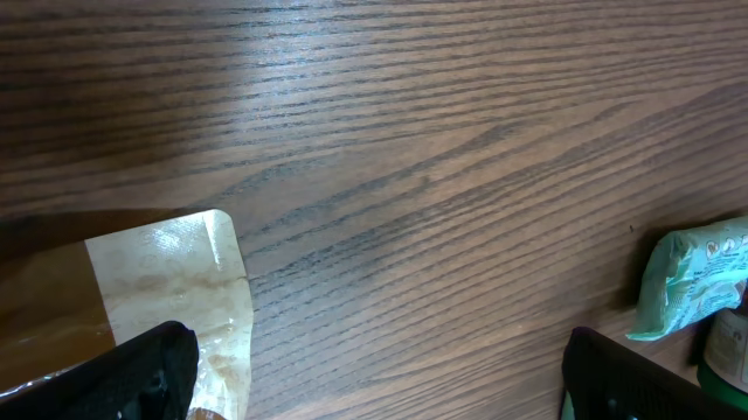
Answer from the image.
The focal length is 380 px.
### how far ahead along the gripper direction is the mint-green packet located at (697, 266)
0.117m.

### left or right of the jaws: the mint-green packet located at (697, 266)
Right.

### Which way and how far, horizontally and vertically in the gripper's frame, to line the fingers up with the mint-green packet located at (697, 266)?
Right 0.194m, then down 0.057m.

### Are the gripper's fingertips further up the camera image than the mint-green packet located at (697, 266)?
No.

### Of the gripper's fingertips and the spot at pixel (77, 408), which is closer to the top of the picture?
The gripper's fingertips.

